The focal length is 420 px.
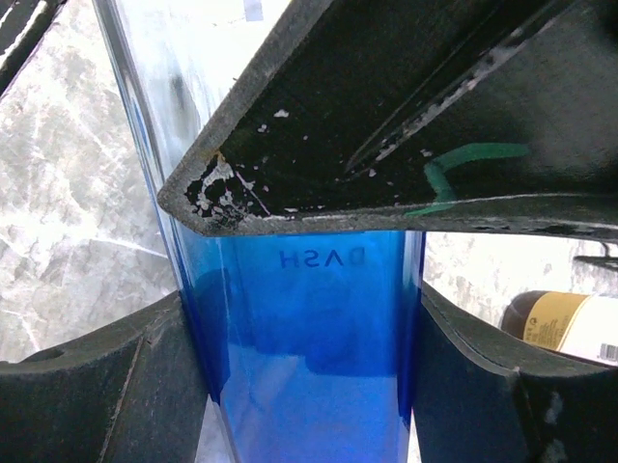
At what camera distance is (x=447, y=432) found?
3.20 inches

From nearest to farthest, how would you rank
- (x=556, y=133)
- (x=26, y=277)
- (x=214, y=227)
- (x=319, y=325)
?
(x=556, y=133) → (x=214, y=227) → (x=319, y=325) → (x=26, y=277)

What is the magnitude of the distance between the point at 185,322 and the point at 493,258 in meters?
0.296

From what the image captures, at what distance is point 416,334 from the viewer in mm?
108

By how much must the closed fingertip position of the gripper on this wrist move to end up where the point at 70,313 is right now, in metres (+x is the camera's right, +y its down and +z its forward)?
(-0.115, 0.022, 0.055)

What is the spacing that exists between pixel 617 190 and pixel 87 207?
0.213 meters

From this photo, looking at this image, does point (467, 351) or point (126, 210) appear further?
point (126, 210)

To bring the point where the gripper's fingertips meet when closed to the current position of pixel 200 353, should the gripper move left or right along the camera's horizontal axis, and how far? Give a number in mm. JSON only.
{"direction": "left", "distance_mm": 30}

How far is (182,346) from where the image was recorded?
0.103 meters

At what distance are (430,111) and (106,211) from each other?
7.57 inches

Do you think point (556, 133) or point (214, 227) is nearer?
point (556, 133)

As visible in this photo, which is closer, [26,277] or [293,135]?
[293,135]

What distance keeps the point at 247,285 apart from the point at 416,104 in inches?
2.25

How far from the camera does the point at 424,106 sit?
61mm

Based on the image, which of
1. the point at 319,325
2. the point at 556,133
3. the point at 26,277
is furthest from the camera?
the point at 26,277

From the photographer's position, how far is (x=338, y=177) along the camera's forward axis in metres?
0.071

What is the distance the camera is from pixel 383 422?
121 millimetres

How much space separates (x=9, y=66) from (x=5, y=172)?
0.159ft

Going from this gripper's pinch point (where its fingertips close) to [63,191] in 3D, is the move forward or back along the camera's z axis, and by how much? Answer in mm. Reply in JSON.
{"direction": "forward", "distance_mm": 54}

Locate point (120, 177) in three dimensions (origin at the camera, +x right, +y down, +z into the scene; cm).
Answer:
(-9.5, -2.8, 21.5)

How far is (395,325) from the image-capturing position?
0.105m

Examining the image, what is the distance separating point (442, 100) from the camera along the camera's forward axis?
6.0 cm

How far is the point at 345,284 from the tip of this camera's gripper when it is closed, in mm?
52

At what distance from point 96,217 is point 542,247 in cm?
35.4

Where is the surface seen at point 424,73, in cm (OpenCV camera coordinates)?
(1.6, -2.2, 5.9)

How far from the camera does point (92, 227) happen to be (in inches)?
8.23

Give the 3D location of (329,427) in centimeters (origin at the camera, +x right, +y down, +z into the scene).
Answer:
(0.6, 5.7, 12.1)
